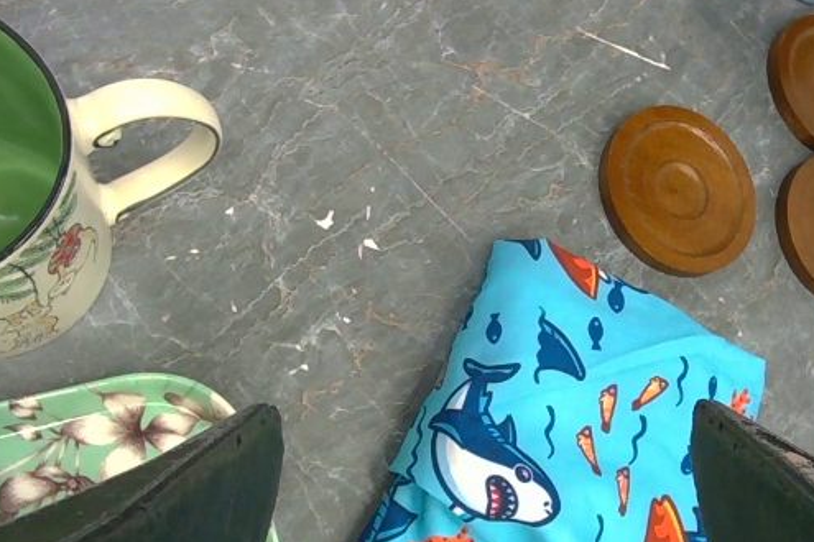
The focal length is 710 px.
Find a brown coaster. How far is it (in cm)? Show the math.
Pixel: (676, 176)
Endpoints: (638, 113), (716, 269)
Span in the image = √((716 - 638)² + (269 - 113)²) = 174 px
True span ≈ 10.7 cm
Depth = focal length · true span / span in the image = 710 · 10.7 / 174 = 43.7 cm
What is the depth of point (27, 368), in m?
0.300
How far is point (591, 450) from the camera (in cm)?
34.7
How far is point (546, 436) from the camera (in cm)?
33.7
